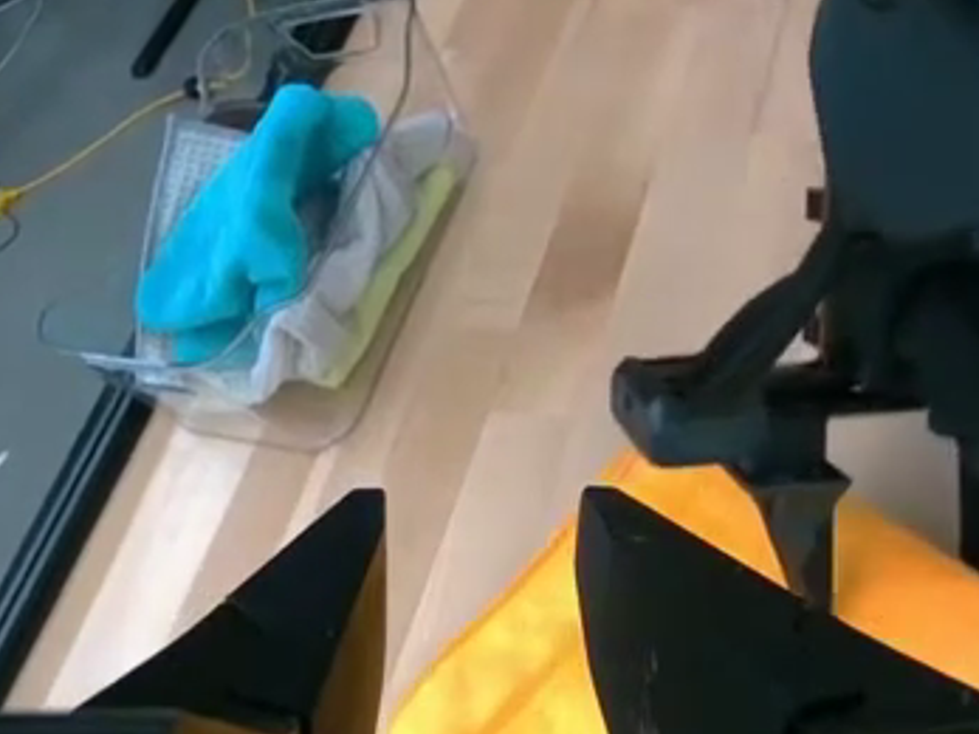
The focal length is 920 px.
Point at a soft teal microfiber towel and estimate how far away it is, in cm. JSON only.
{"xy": [232, 255], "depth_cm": 45.5}
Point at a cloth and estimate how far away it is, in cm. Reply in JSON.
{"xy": [314, 331], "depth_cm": 46.8}
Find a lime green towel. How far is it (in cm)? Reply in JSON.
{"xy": [438, 182], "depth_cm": 54.2}
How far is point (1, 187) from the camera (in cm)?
306.0
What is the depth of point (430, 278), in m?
0.535
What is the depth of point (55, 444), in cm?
213.9
